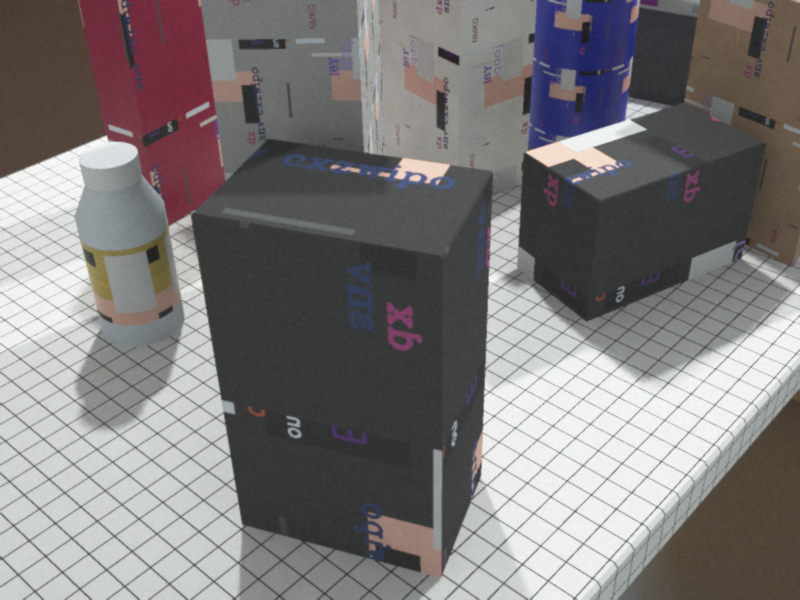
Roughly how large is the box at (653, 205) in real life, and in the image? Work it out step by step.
Real size ~ 14.6 cm
Endpoints: (518, 248), (759, 173)
Size in the image = sqrt((759 - 518)**2 + (248 - 173)**2) = 252 px
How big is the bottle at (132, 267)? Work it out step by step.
Real size ~ 11.4 cm
Endpoints: (103, 143), (150, 344)
Size in the image = sqrt((150 - 103)**2 + (344 - 143)**2) = 206 px
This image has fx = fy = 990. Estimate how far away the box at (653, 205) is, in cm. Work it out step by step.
Distance from the camera = focal length * real size / size in the image = 990 * 14.6 / 252 = 57.4 cm
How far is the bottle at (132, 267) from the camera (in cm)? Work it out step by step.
Distance from the camera = focal length * real size / size in the image = 990 * 11.4 / 206 = 54.8 cm
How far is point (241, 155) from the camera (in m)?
0.423
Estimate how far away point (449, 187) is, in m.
0.365
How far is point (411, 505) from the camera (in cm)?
40.1
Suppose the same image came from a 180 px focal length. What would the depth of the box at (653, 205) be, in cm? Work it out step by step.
Distance from the camera = focal length * real size / size in the image = 180 * 14.6 / 252 = 10.4 cm
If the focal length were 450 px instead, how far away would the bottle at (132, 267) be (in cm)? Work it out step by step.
Distance from the camera = focal length * real size / size in the image = 450 * 11.4 / 206 = 24.9 cm
